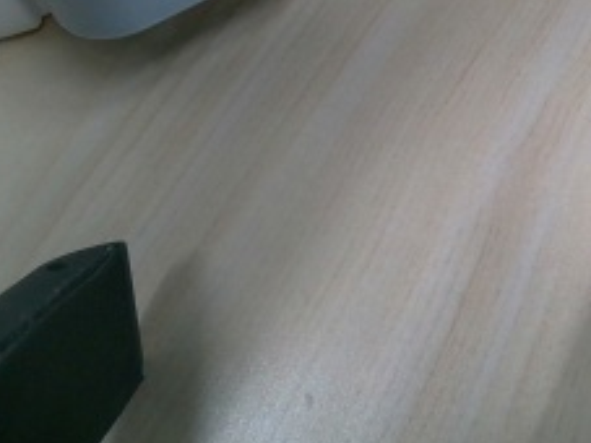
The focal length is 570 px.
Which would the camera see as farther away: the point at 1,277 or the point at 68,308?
the point at 1,277

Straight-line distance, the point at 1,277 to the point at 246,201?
4.7 cm

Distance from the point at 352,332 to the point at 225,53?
7.2 cm

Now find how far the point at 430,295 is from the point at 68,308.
6.0 cm

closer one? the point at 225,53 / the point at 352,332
the point at 352,332

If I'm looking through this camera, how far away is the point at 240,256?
10.9 cm

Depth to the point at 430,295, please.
10.2 cm

